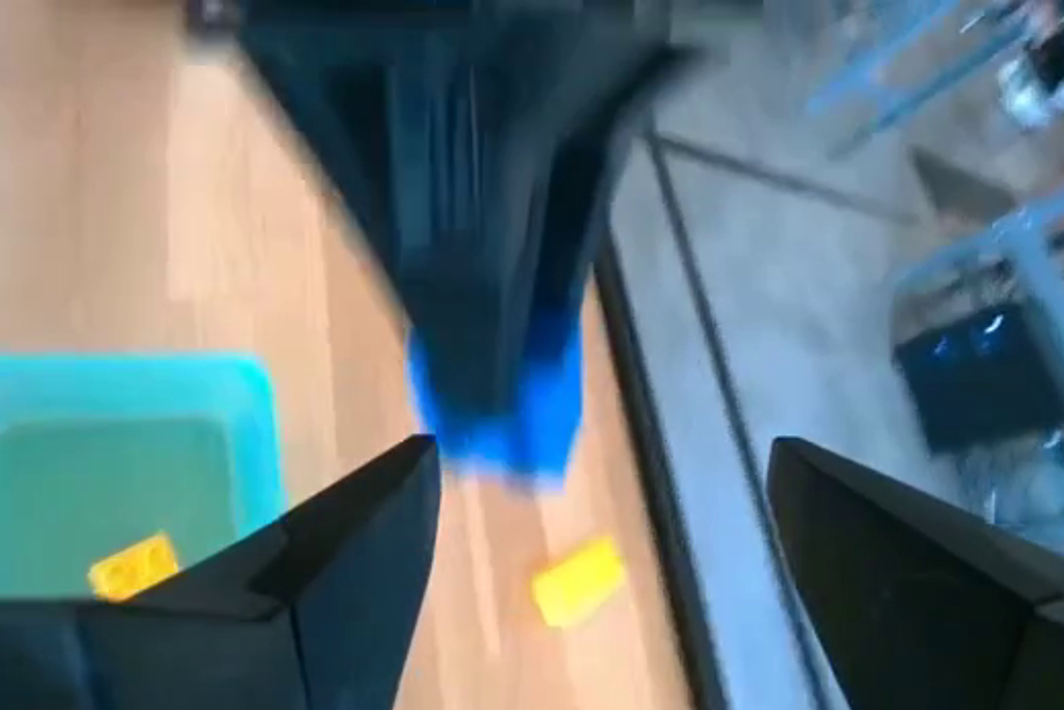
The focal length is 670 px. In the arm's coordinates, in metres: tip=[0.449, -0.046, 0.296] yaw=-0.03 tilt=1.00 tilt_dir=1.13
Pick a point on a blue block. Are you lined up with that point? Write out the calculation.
Blue block: at (545, 416)
Spot straight below the gripper: (226, 658)
Offset right in the image ≈ 0.004 m
Offset up in the image ≈ 0.022 m
Image right, in the arm's axes = (cos(yaw), sin(yaw)) = (cos(-0.03), sin(-0.03)) = (1.000, -0.030)
Image up, in the arm's axes = (-sin(yaw), cos(yaw)) = (0.030, 1.000)
Move = offset right × image right + offset up × image up = 0.004 × (1.000, -0.030) + 0.022 × (0.030, 1.000) = (0.005, 0.022) m
Target = tip + move = (0.449, -0.046) + (0.005, 0.022) = (0.454, -0.024) m
Length of the move = √(0.005² + 0.022²) = 0.023 m
Lined up (within 0.02 m)? 0.023 ≥ 0.02, so no
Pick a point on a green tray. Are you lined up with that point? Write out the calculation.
Green tray: at (95, 461)
Spot straight below the gripper: (226, 658)
Offset right in the image ≈ -0.084 m
Offset up in the image ≈ 0.086 m
Image right, in the arm's axes = (cos(yaw), sin(yaw)) = (cos(-0.03), sin(-0.03)) = (1.000, -0.030)
Image up, in the arm's axes = (-sin(yaw), cos(yaw)) = (0.030, 1.000)
Move = offset right × image right + offset up × image up = -0.084 × (1.000, -0.030) + 0.086 × (0.030, 1.000) = (-0.081, 0.089) m
Target = tip + move = (0.449, -0.046) + (-0.081, 0.089) = (0.368, 0.043) m
Length of the move = √((-0.081)² + 0.089²) = 0.120 m
Lined up (within 0.02 m)? 0.120 ≥ 0.02, so no
